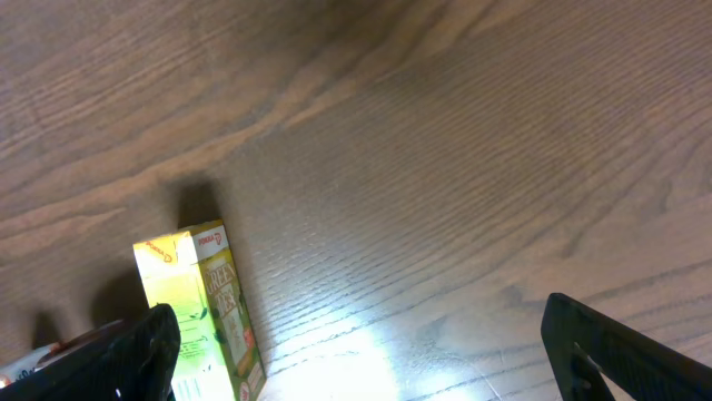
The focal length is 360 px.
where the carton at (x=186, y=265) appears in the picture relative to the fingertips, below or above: above
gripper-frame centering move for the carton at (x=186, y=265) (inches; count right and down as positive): [-4, 2]
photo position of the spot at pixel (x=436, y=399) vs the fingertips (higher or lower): lower
